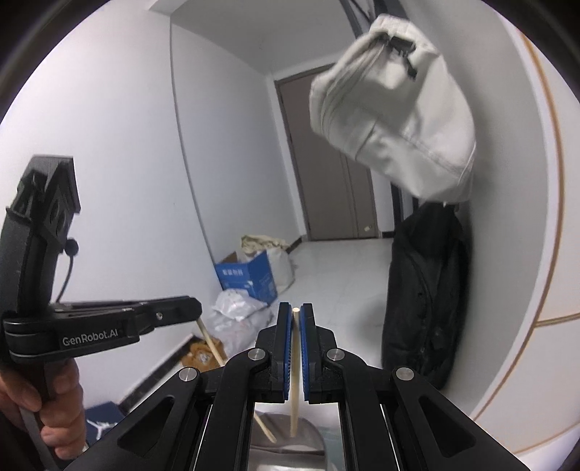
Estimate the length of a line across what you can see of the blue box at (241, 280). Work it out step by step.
Actual span ≈ 34.7 cm
Edges: (222, 286), (271, 273)
Apparent span = sqrt((271 - 222)^2 + (286 - 273)^2) = 51 px
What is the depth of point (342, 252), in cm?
214.7
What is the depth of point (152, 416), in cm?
4.5
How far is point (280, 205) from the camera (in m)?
2.268
